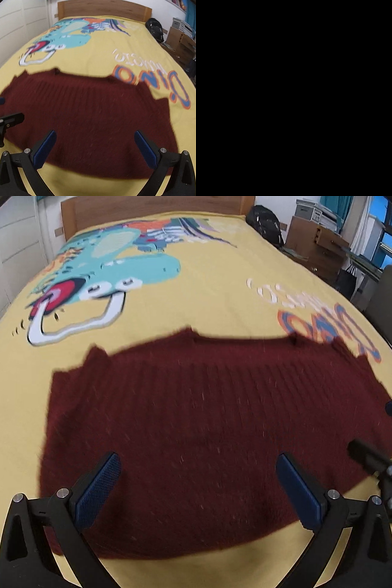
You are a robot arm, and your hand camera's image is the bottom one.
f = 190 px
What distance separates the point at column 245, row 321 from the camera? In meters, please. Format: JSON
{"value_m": 0.297}
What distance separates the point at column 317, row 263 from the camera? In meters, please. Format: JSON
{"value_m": 1.137}
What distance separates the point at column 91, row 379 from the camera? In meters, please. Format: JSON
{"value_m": 0.184}
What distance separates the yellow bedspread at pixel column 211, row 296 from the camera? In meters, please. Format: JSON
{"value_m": 0.339}
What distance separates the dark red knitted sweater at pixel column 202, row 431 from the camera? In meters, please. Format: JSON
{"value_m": 0.163}
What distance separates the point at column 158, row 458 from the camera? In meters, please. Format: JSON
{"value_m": 0.151}
